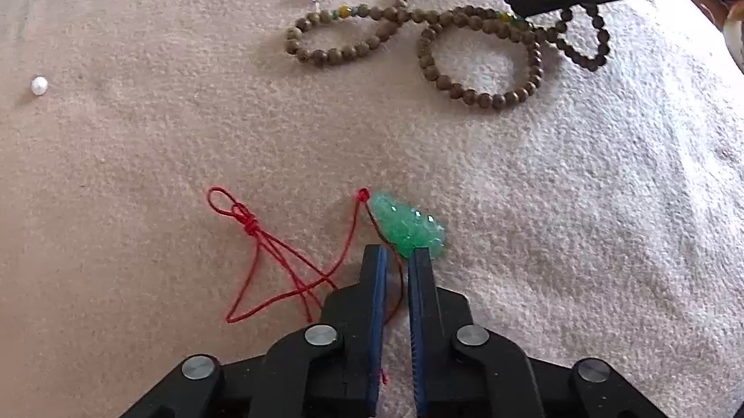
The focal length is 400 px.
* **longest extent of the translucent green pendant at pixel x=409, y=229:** 3 cm
